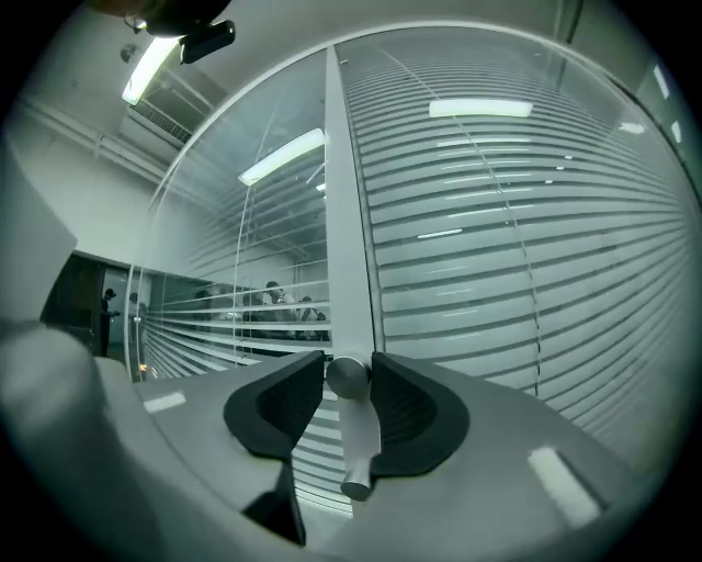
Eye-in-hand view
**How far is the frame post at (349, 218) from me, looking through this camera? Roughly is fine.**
Somewhere near 14 cm.

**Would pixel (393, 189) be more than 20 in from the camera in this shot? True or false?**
False.

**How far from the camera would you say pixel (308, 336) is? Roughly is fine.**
It's roughly 17 cm from the lens.

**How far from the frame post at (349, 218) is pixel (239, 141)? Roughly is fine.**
About 51 cm apart.

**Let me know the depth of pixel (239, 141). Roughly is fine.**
Its depth is about 34 cm.

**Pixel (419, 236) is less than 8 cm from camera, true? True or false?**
False.

